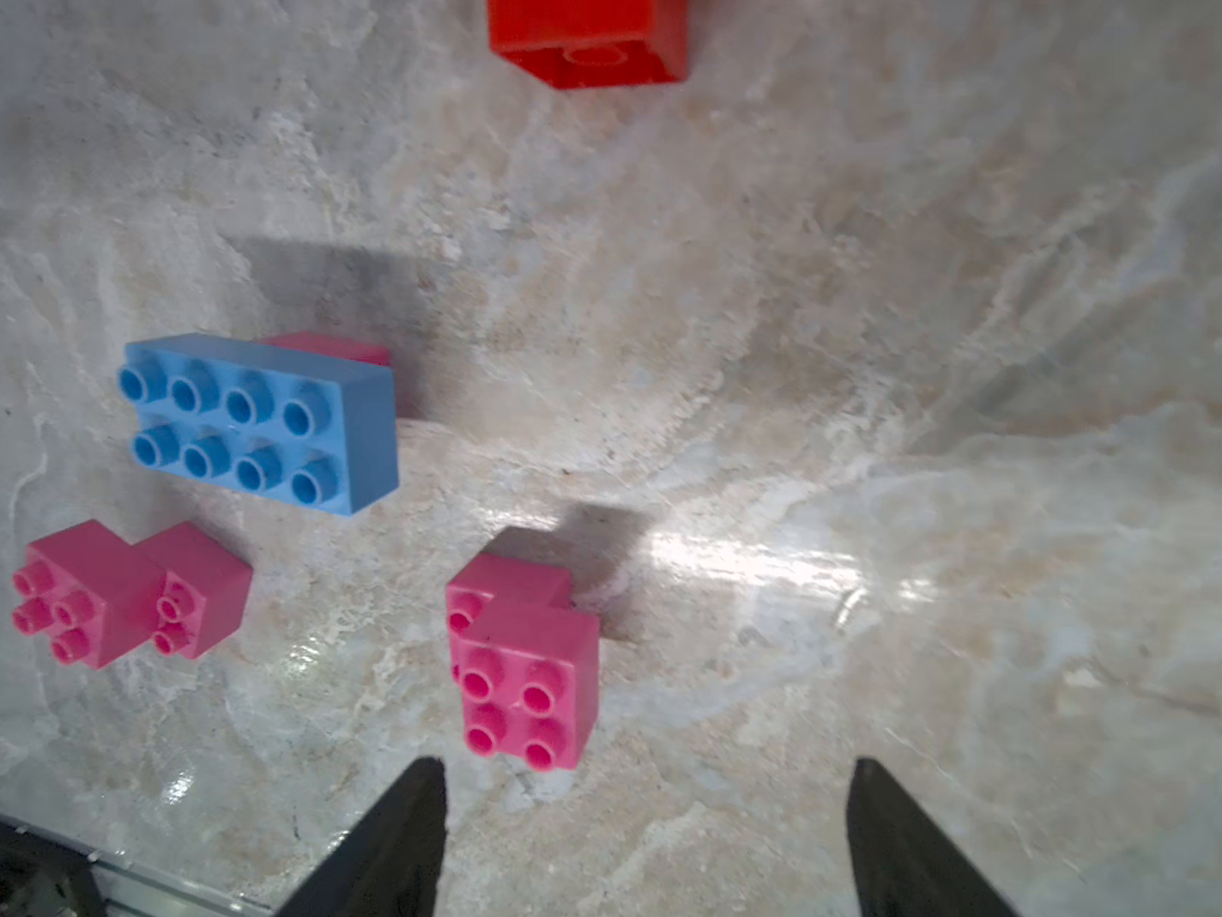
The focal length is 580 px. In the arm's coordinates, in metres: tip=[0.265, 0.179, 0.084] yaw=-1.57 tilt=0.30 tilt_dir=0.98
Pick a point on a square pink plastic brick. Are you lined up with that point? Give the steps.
Square pink plastic brick: at (87, 586)
Spot straight below the gripper: (725, 573)
Offset right in the image ≈ -0.192 m
Offset up in the image ≈ -0.013 m
Image right, in the arm's axes = (cos(yaw), sin(yaw)) = (cos(-1.57), sin(-1.57)) = (0.001, -1.000)
Image up, in the arm's axes = (-sin(yaw), cos(yaw)) = (1.000, 0.001)
Move = offset right × image right + offset up × image up = -0.192 × (0.001, -1.000) + (-0.013) × (1.000, 0.001) = (-0.013, 0.192) m
Goal = tip + move = (0.265, 0.179) + (-0.013, 0.192) = (0.252, 0.371) m
Length of the move = √((-0.013)² + 0.192²) = 0.192 m
Lined up (within 0.02 m)? 0.192 ≥ 0.02, so no
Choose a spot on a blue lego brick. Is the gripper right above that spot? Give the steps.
Blue lego brick: at (271, 422)
Spot straight below the gripper: (725, 573)
Offset right in the image ≈ -0.105 m
Offset up in the image ≈ 0.043 m
Image right, in the arm's axes = (cos(yaw), sin(yaw)) = (cos(-1.57), sin(-1.57)) = (0.001, -1.000)
Image up, in the arm's axes = (-sin(yaw), cos(yaw)) = (1.000, 0.001)
Move = offset right × image right + offset up × image up = -0.105 × (0.001, -1.000) + 0.043 × (1.000, 0.001) = (0.043, 0.105) m
Goal = tip + move = (0.265, 0.179) + (0.043, 0.105) = (0.308, 0.284) m
Length of the move = √(0.043² + 0.105²) = 0.113 m
Lined up (within 0.02 m)? 0.113 ≥ 0.02, so no
